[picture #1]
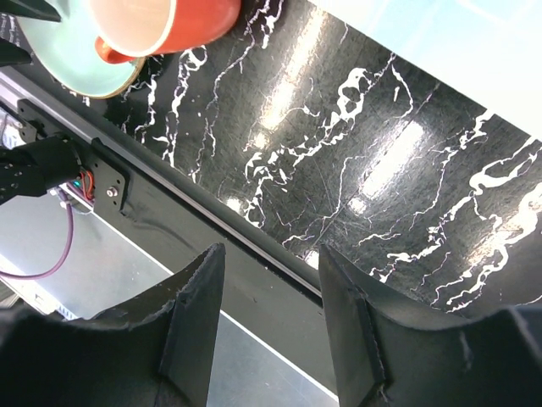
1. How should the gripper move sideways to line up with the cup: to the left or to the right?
left
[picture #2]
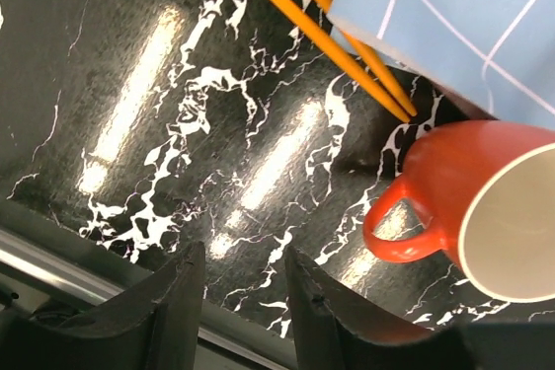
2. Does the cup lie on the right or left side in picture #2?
right
